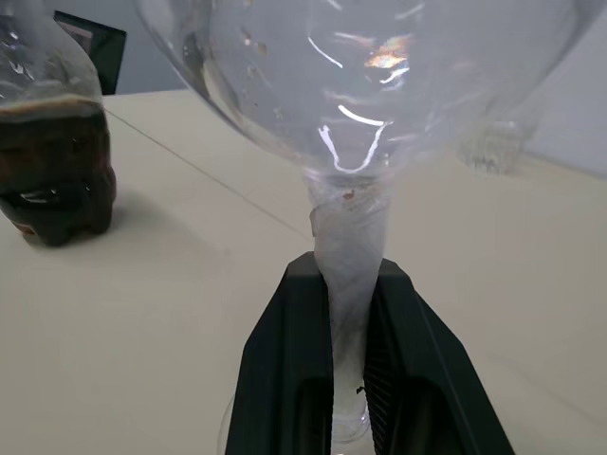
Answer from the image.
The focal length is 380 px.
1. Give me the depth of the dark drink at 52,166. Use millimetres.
201 mm.
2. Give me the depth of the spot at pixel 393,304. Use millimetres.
68 mm.
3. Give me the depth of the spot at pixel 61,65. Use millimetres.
183 mm.
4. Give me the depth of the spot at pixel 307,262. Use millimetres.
78 mm.
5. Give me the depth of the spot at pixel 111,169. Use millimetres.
238 mm.
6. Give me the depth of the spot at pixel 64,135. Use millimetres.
197 mm.
